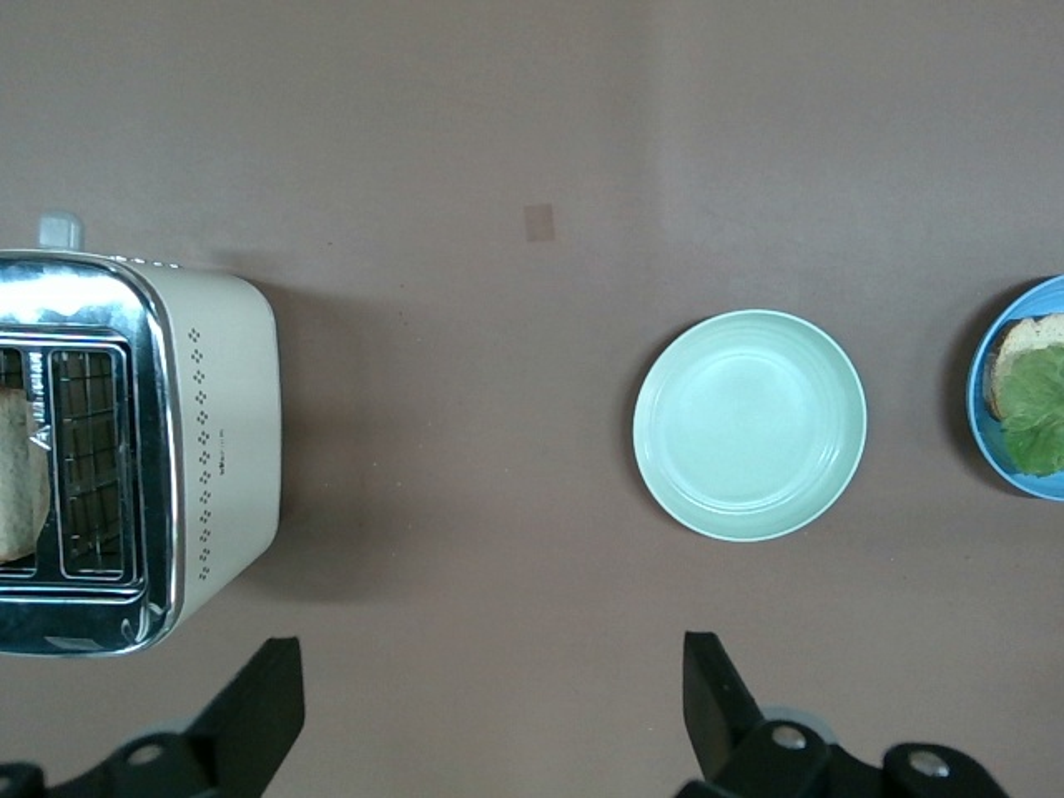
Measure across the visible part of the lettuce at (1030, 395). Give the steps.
Real size ~ 10.4 cm
Edges: (1030, 351), (1030, 474)
Apparent size = 474 - 351 = 123 px
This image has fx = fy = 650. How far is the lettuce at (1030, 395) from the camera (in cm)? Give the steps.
Distance from the camera = focal length * real size / apparent size = 650 * 10.4 / 123 = 55.0 cm
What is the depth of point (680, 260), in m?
0.544
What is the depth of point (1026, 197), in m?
0.540
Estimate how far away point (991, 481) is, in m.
0.572
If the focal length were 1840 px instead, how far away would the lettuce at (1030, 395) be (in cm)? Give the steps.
Distance from the camera = focal length * real size / apparent size = 1840 * 10.4 / 123 = 155.6 cm
